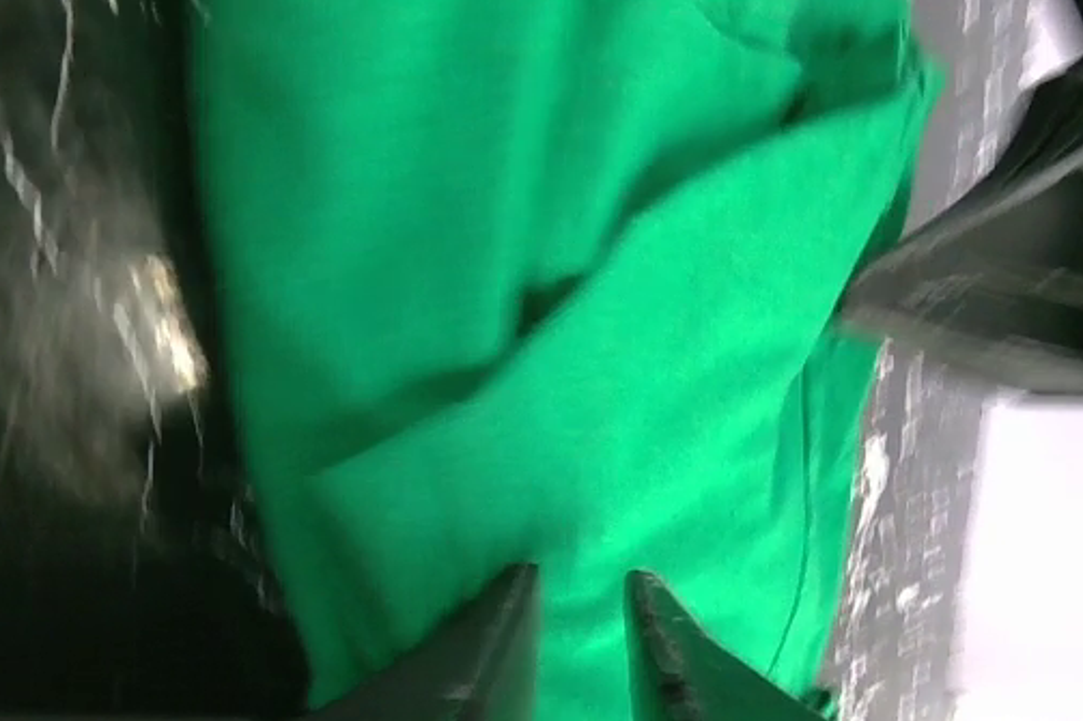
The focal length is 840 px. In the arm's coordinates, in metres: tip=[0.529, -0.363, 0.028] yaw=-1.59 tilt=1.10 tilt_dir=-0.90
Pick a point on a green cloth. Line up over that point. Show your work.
Green cloth: at (543, 211)
Going straight down, the gripper lands at: (558, 587)
Offset right in the picture ≈ 0.001 m
Offset up in the picture ≈ 0.065 m
Picture right, in the arm's axes = (cos(yaw), sin(yaw)) = (cos(-1.59), sin(-1.59)) = (-0.019, -1.000)
Picture up, in the arm's axes = (-sin(yaw), cos(yaw)) = (1.000, -0.019)
Move = offset right * picture right + offset up * picture up = 0.001 * (-0.019, -1.000) + 0.065 * (1.000, -0.019) = (0.065, -0.002) m
New position = tip + move = (0.529, -0.363) + (0.065, -0.002) = (0.594, -0.365) m
Length of the move = sqrt(0.065^2 + (-0.002)^2) = 0.065 m
Lined up already (within 0.02 m)? 0.065 >= 0.02, so no
